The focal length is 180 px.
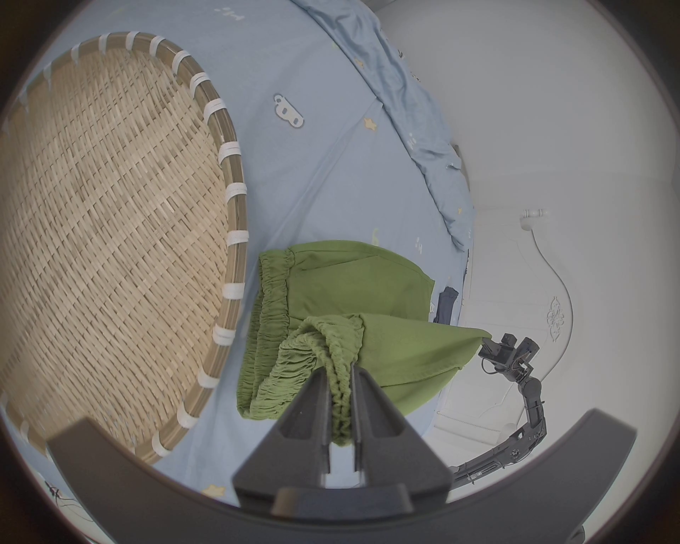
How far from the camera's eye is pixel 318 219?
0.727 ft

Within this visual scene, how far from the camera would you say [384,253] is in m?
0.295

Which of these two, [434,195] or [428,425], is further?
[428,425]

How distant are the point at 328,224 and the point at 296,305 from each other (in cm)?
11.4

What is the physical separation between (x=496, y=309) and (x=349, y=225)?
41.50 inches

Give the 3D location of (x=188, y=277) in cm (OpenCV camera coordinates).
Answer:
(-11.3, 0.3, 11.3)

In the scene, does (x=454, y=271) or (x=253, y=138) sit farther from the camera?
(x=454, y=271)

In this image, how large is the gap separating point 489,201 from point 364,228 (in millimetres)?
1490

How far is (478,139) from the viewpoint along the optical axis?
99.9cm

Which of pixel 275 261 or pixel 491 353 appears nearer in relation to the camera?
pixel 275 261

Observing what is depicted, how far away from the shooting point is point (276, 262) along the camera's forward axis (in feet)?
0.548

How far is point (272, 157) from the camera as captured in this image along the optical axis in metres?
0.173

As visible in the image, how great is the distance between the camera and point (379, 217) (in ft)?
1.046

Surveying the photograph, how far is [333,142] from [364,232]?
0.476 feet

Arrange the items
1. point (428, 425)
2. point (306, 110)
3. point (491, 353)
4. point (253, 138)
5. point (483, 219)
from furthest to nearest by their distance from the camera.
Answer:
point (483, 219), point (428, 425), point (491, 353), point (306, 110), point (253, 138)

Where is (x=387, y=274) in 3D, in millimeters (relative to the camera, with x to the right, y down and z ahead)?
(79, 3, 298)

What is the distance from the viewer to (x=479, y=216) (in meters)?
1.112

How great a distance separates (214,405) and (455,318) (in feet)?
3.412

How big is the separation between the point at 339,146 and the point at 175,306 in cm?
28.3

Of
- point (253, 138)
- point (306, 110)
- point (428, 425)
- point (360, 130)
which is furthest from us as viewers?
point (428, 425)

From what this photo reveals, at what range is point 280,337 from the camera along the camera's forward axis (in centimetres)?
15.4

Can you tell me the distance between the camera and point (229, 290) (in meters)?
0.088

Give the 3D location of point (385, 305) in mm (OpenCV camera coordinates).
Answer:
(73, 53, 288)
